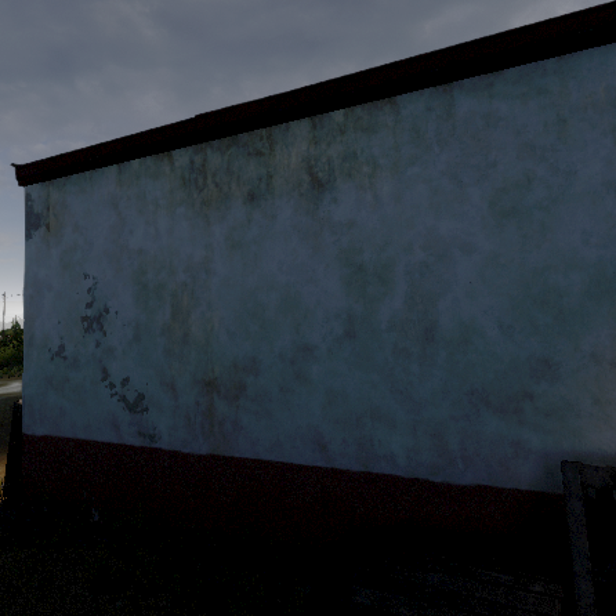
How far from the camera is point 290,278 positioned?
4116 mm

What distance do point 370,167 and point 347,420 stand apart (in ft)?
7.21

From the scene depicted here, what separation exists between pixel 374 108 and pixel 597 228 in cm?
200

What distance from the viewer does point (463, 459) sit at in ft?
11.5

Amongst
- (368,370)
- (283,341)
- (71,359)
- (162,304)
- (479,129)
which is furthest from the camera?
(71,359)

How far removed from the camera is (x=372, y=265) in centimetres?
377

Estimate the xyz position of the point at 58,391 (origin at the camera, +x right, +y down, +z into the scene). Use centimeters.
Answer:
(-300, 99, 555)

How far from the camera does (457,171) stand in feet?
11.2

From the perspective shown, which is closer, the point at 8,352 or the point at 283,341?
the point at 283,341

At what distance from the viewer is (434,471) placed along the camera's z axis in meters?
3.60

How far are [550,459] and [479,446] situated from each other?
1.56 feet

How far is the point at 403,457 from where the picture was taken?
370cm

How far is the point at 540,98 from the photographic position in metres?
3.14

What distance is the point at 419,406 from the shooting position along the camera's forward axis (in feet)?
11.9

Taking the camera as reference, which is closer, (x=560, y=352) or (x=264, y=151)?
(x=560, y=352)

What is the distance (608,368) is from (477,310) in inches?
36.6

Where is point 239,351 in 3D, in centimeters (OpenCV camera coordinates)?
(-66, 41, 438)

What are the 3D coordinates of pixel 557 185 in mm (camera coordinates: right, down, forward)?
(1830, -897, 3122)

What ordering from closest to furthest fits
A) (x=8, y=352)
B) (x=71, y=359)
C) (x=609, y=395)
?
(x=609, y=395), (x=71, y=359), (x=8, y=352)

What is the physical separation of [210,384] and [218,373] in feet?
0.50

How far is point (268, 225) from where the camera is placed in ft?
13.8

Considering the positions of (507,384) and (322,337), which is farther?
(322,337)

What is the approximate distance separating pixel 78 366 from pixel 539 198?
518cm
